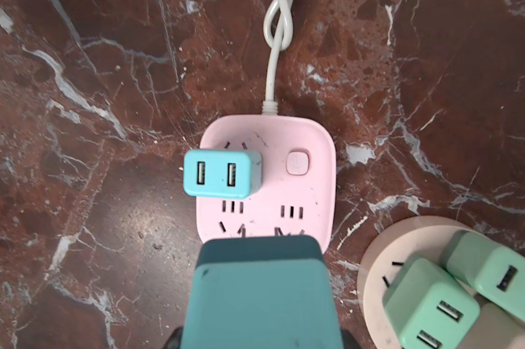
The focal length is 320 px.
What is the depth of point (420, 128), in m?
0.232
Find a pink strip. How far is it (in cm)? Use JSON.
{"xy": [306, 190], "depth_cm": 21.8}
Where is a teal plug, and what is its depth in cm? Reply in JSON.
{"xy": [260, 331], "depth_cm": 7.8}
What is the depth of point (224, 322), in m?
0.080
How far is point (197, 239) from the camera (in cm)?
26.4
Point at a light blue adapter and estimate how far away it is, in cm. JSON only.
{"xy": [221, 172], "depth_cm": 18.2}
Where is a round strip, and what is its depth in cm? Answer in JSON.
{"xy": [380, 267], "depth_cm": 21.2}
